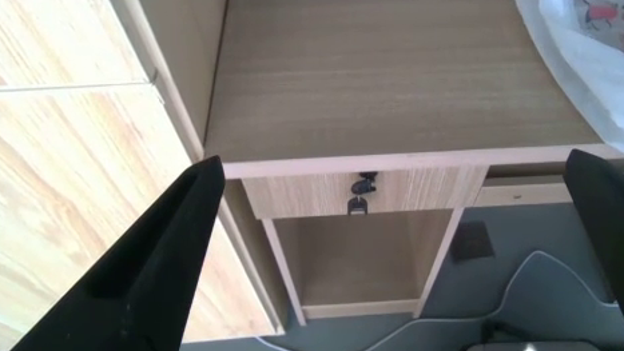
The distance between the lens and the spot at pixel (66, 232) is 56.0 cm.
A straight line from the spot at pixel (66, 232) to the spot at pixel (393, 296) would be 65.7 cm long.
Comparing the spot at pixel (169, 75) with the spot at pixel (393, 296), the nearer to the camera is the spot at pixel (169, 75).
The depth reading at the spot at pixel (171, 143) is 41.9 cm.
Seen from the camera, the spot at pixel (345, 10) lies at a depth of 58.9 cm.
